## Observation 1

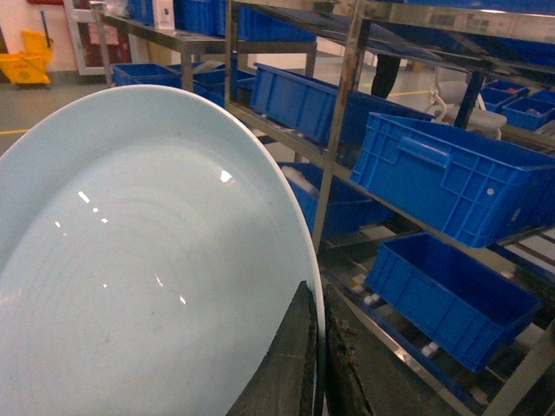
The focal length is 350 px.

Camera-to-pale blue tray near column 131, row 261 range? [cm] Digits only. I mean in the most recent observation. 13.6
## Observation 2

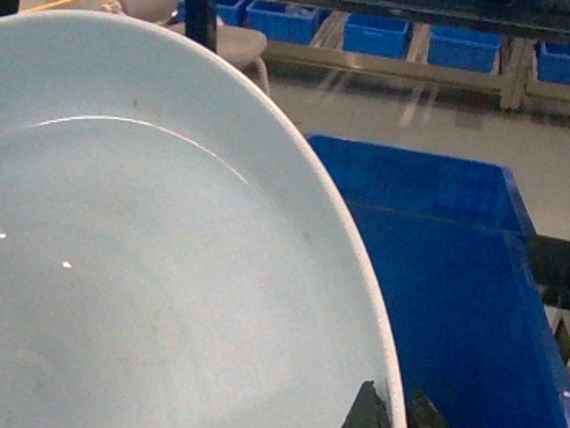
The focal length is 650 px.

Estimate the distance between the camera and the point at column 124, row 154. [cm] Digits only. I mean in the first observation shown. 14.4
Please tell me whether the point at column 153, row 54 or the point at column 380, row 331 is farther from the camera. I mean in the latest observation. point at column 153, row 54
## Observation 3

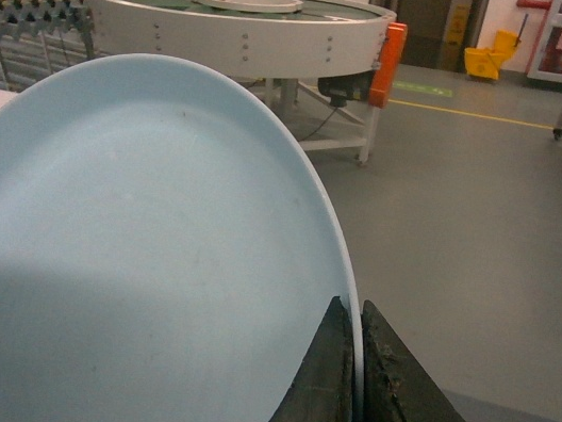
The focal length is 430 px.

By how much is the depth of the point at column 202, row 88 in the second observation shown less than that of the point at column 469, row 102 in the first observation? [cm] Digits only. 126.5
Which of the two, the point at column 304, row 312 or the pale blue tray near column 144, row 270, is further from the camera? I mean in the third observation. pale blue tray near column 144, row 270
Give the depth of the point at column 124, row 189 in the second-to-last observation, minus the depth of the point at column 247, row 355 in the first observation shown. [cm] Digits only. 2.9
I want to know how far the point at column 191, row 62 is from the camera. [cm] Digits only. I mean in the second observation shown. 12.1
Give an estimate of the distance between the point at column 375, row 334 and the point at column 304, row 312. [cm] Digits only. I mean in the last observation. 2.3
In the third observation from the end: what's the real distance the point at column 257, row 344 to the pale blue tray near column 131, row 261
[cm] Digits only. 6.2
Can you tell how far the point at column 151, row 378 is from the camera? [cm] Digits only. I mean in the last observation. 12.3
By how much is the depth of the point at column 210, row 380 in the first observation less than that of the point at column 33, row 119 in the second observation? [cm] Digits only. 3.5
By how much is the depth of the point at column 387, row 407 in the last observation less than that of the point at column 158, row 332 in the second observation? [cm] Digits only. 6.0
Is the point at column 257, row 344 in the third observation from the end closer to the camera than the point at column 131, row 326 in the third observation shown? Yep.
